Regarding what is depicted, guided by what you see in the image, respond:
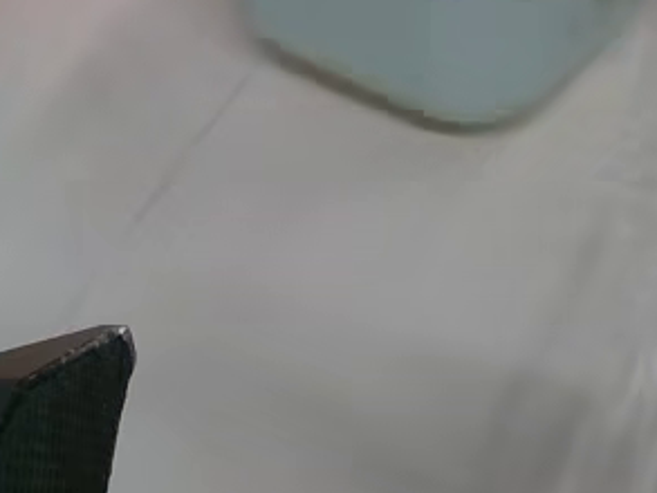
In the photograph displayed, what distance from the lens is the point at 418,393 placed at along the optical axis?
253mm

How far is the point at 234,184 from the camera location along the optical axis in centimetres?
31.8

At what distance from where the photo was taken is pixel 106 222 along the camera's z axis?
316mm

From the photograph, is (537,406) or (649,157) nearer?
(537,406)

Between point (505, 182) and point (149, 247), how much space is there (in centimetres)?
12.3

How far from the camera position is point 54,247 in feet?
1.021

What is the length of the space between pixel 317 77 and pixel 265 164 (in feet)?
0.159

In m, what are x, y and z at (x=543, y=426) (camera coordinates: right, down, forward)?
(0.060, 0.050, 0.241)

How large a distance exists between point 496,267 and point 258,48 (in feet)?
0.483

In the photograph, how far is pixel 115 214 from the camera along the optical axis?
31.8cm

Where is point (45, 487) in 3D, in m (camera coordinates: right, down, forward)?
(-0.024, 0.020, 0.074)

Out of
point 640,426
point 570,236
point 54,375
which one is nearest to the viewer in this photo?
point 54,375

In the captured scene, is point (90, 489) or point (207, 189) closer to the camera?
point (90, 489)

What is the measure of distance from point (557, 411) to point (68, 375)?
18.7cm

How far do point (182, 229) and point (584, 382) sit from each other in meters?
0.143

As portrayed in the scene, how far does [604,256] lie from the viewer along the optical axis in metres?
0.275

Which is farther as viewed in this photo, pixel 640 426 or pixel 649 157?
pixel 649 157

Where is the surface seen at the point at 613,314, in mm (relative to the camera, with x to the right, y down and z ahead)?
(85, 21, 261)

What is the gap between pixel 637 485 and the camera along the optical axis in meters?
0.227

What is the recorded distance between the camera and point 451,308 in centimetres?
27.0

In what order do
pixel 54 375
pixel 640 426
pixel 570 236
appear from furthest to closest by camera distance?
pixel 570 236
pixel 640 426
pixel 54 375

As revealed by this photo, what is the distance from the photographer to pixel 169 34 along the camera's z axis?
38.1 cm

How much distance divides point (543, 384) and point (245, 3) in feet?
0.623
